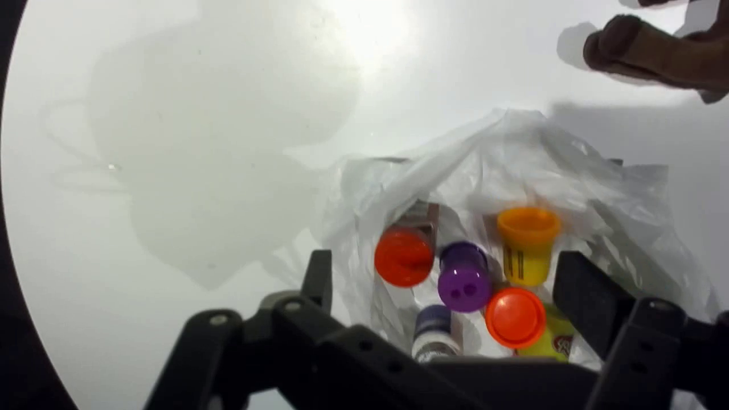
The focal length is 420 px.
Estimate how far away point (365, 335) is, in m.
0.095
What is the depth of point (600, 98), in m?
0.343
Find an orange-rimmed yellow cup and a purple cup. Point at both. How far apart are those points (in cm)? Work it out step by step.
Orange-rimmed yellow cup: at (530, 225), depth: about 35.7 cm
Purple cup: at (464, 282), depth: about 35.5 cm
Offset in the image plane: about 7.5 cm
Depth offset = 35.7 - 35.5 = 0.2 cm
Straight-line distance = sqrt(offset in the image plane^2 + depth offset^2) = sqrt(7.5^2 + 0.2^2) = 7.5 cm
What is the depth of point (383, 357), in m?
0.088
